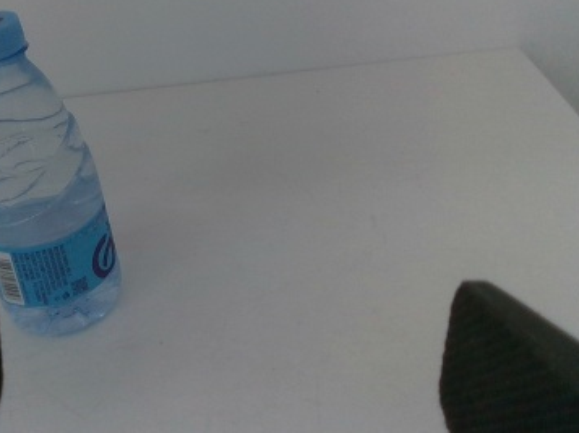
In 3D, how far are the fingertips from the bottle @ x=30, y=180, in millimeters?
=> Approximately 236 millimeters.
